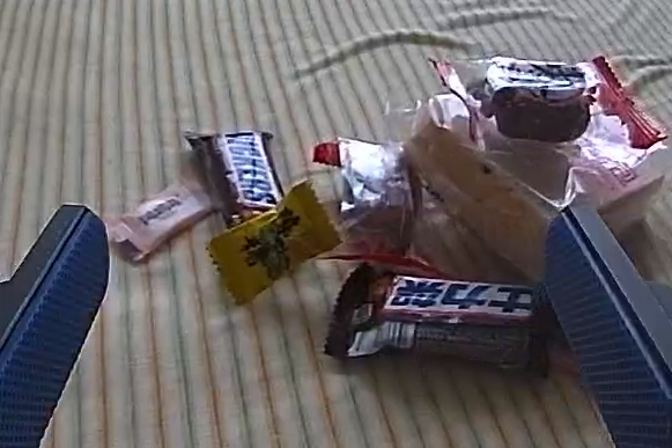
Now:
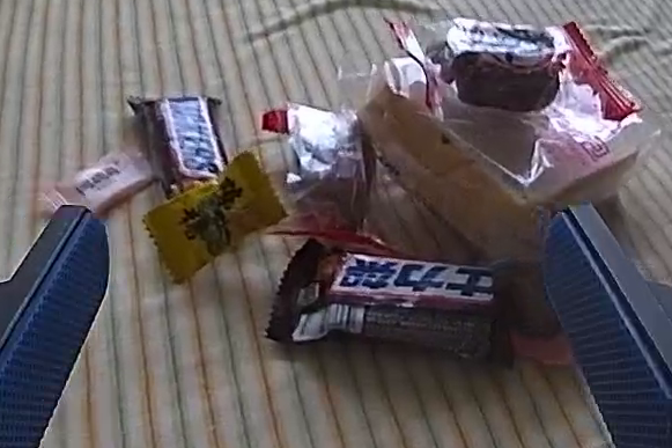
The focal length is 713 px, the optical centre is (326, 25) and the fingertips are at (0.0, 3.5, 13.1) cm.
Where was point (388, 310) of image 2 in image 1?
[436, 326]
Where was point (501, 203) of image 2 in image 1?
[537, 226]
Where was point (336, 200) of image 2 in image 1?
[386, 227]
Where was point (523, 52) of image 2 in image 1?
[556, 87]
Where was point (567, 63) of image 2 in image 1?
[597, 96]
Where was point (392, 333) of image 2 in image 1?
[440, 348]
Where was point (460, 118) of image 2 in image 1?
[500, 149]
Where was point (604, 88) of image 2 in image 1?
[631, 118]
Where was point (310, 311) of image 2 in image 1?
[364, 329]
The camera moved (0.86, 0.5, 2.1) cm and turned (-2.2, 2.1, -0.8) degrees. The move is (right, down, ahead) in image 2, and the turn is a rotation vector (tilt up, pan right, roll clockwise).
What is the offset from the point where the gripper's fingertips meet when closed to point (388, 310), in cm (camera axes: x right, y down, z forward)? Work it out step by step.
In image 1: (436, 326)
Lens distortion: too large to triangulate
Depth by eye ≈ 21.6 cm
Right of the camera ≈ 2.0 cm
Down from the camera ≈ 9.1 cm
Offset = (right, down, depth) - fingertips = (2.0, 9.1, 21.6) - (0.0, 3.5, 13.1) = (2.0, 5.6, 8.5) cm
Would closing now pinch that exact spot? no
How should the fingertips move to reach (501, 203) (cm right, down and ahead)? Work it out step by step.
In image 1: (537, 226)
Lens distortion: too large to triangulate
Depth by eye ≈ 22.5 cm
Right of the camera ≈ 5.8 cm
Down from the camera ≈ 5.8 cm
Offset = (right, down, depth) - fingertips = (5.8, 5.8, 22.5) - (0.0, 3.5, 13.1) = (5.8, 2.3, 9.4) cm
Would closing now pinch that exact spot? no
